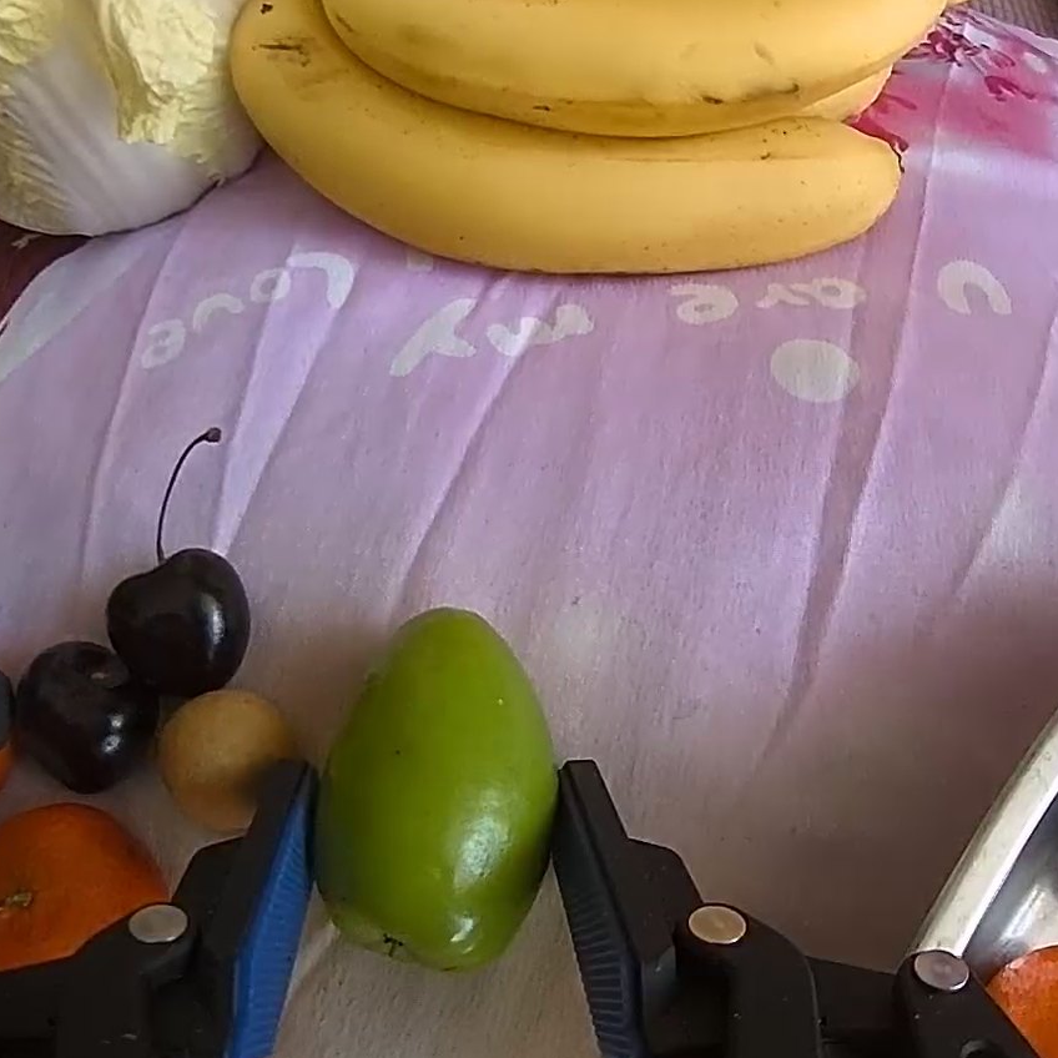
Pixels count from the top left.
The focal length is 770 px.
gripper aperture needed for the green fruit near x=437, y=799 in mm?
34 mm.
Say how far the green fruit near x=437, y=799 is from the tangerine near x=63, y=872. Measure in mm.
68 mm.
